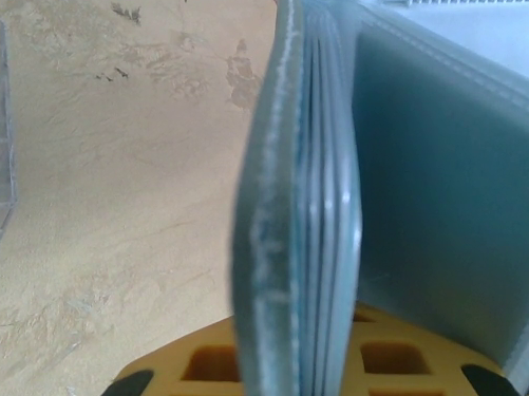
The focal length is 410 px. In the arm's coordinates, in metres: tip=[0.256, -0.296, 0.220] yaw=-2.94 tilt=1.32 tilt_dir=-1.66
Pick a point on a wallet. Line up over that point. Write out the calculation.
Wallet: pixel (437, 177)
Spot straight below the gripper: (302, 317)
Gap right in the picture: about -0.015 m, after correcting for the viewing angle (in raw pixels, the point is right of the landing spot)
Gap up in the picture: about 0.007 m
Picture right, in the arm's axes = (cos(yaw), sin(yaw)) = (cos(-2.94), sin(-2.94)) = (-0.980, -0.200)
Picture up, in the arm's axes = (-sin(yaw), cos(yaw)) = (0.200, -0.980)
Move = gap right * picture right + gap up * picture up = -0.015 * (-0.980, -0.200) + 0.007 * (0.200, -0.980) = (0.016, -0.004) m
Target = tip + move = (0.256, -0.296) + (0.016, -0.004) = (0.272, -0.300) m
Distance to move = sqrt(0.016^2 + (-0.004)^2) = 0.016 m
Lined up already (within 0.02 m)? 0.016 < 0.02, so yes
